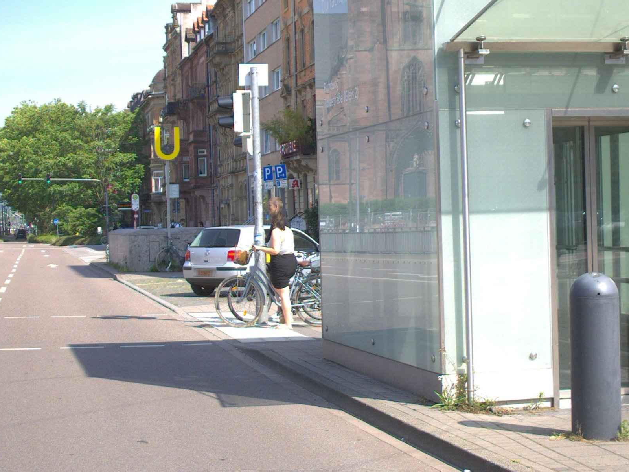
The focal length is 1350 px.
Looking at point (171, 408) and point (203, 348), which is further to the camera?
point (203, 348)

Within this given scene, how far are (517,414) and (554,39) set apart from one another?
2660mm

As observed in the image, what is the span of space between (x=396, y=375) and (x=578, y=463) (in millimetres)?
3436

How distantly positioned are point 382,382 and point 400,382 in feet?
1.23

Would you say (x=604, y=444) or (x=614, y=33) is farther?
(x=614, y=33)

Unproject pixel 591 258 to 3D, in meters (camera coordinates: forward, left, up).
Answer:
(10.42, -2.14, -0.17)

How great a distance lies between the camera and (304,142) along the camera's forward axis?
6789cm

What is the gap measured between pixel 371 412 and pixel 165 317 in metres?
11.1

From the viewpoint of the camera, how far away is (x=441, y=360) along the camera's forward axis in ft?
32.2

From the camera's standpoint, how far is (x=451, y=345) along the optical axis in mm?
9516

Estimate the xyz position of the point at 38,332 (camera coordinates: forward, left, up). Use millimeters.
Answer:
(17886, 3669, -1281)

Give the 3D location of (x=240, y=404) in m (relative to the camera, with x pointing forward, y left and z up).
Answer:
(10.80, 0.59, -1.34)

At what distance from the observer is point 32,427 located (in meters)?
9.69

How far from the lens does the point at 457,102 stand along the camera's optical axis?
956cm

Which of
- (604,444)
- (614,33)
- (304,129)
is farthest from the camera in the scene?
(304,129)

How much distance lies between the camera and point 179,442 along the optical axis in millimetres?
8989

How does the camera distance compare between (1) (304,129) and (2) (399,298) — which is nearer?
(2) (399,298)

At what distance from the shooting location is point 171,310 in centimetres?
2284

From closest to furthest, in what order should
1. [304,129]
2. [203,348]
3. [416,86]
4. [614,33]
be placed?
1. [614,33]
2. [416,86]
3. [203,348]
4. [304,129]

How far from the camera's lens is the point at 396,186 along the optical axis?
35.0ft

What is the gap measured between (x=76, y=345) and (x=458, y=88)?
25.5 ft

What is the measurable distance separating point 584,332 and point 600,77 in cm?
244

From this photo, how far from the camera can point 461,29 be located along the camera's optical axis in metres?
9.57
